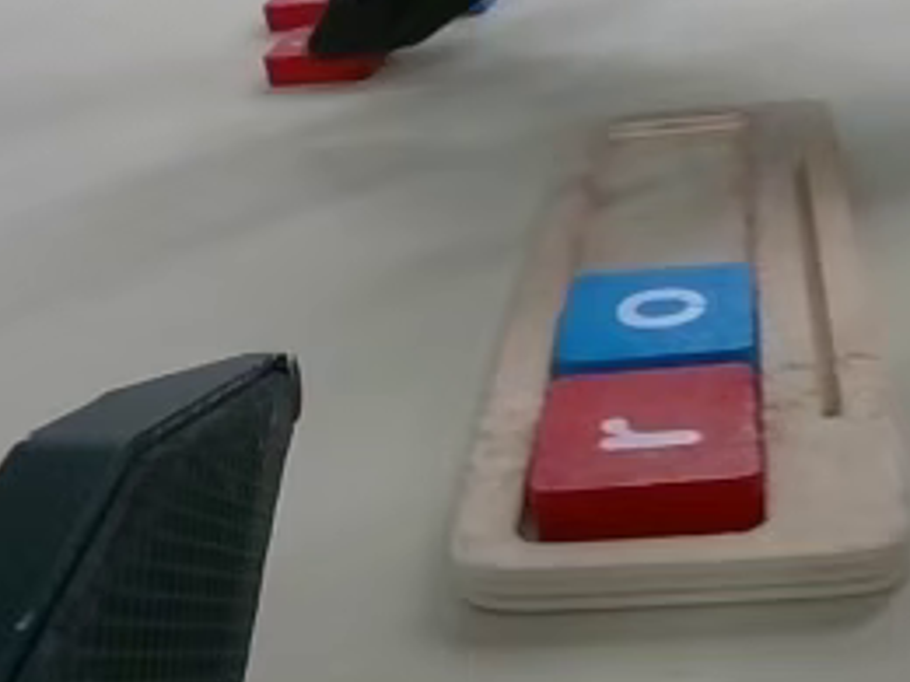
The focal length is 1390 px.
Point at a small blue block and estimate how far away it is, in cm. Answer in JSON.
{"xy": [659, 316], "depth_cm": 21.9}
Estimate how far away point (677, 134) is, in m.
0.304
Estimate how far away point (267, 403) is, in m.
0.098
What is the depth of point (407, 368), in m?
0.234
